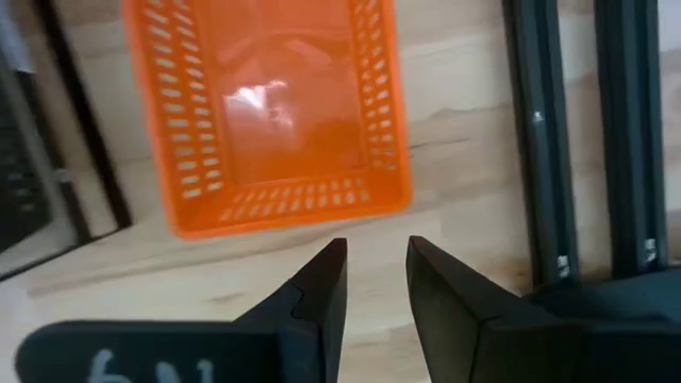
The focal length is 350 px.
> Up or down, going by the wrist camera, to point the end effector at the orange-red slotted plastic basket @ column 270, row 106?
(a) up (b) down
a
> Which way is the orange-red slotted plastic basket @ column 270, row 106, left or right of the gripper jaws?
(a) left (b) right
a
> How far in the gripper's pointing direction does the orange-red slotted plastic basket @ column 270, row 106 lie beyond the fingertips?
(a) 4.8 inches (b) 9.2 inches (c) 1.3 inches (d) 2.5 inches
a
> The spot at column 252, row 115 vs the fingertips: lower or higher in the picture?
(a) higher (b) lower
a
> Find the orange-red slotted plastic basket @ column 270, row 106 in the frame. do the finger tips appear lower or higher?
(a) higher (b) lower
b
